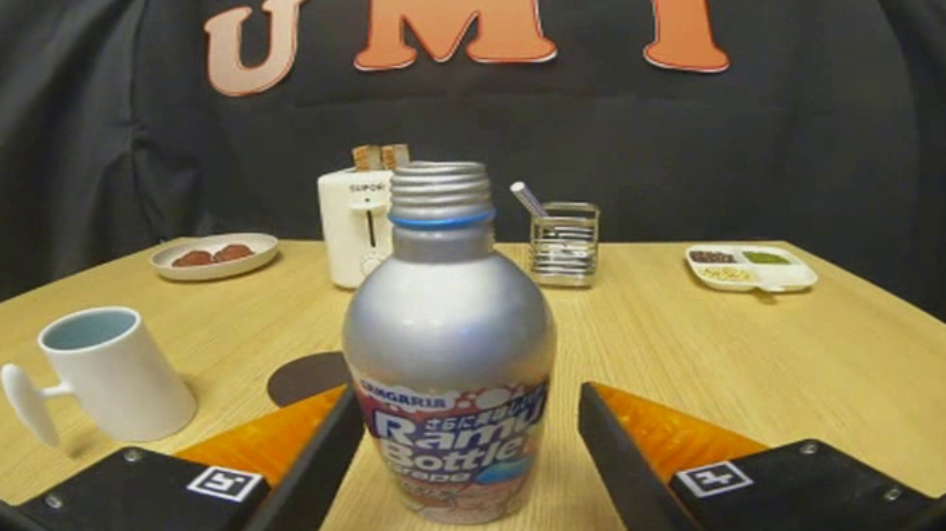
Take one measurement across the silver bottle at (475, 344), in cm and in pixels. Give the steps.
Physical span ≈ 6.6 cm
Endpoints: (344, 324), (553, 357)
Span in pixels = √((553 - 344)² + (357 - 324)²) = 212 px
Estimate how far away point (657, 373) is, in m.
0.300
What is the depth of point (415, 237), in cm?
12.8
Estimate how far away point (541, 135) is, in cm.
73.6
